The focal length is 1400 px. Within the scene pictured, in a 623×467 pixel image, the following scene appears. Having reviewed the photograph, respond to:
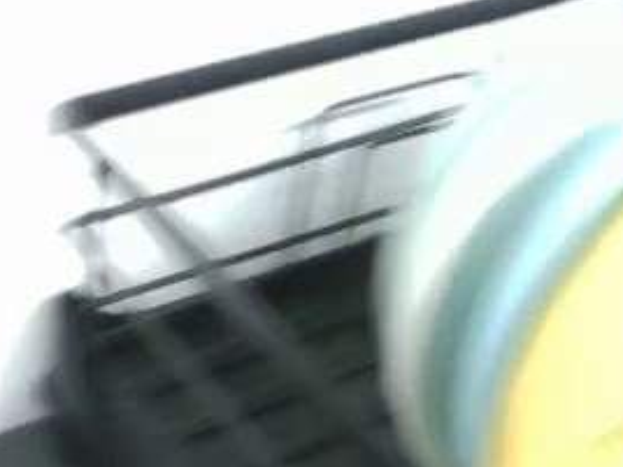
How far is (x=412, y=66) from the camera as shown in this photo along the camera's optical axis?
0.64 meters

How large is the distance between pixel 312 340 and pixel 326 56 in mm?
122

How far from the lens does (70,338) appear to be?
22.75 inches

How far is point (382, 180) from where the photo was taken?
26.00 inches

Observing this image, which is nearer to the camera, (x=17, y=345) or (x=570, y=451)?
(x=570, y=451)

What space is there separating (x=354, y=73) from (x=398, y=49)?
2.2 centimetres

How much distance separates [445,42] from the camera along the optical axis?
637 mm

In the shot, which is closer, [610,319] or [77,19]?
[610,319]

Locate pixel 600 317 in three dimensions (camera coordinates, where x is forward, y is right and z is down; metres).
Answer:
(0.431, 0.090, 0.026)

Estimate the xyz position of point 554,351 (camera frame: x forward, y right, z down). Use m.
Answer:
(0.428, 0.075, 0.036)

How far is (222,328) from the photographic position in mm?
616

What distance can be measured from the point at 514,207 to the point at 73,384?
22.0 cm

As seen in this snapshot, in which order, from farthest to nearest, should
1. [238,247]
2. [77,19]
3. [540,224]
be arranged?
1. [238,247]
2. [77,19]
3. [540,224]

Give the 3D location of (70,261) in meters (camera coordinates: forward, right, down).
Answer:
(0.588, -0.099, 0.012)

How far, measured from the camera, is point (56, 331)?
0.59 meters

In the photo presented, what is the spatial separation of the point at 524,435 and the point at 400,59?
23.9 cm

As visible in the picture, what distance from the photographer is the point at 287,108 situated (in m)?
0.61

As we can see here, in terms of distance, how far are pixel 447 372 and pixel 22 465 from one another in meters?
0.21

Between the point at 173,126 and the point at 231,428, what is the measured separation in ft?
0.41

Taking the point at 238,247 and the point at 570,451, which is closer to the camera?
the point at 570,451

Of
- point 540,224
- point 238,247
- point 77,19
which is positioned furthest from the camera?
point 238,247

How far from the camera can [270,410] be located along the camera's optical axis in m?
0.58

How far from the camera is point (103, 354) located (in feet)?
1.91
